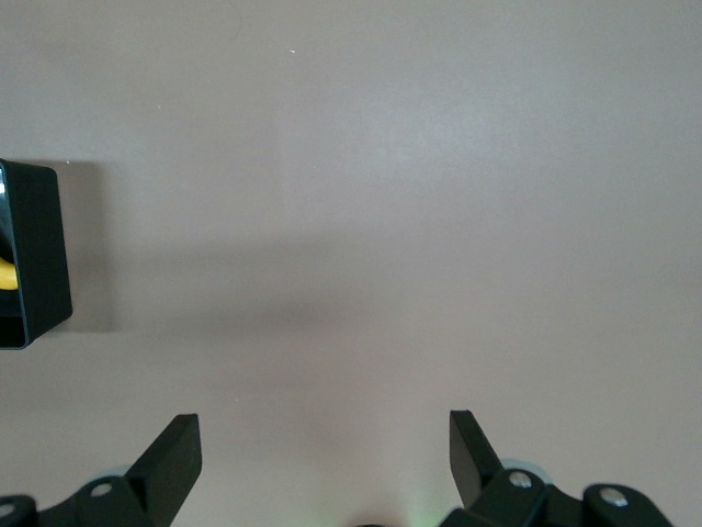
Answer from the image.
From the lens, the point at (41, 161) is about 60 centimeters away.
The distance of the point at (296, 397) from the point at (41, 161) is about 51 centimeters.
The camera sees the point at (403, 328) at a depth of 64 centimeters.
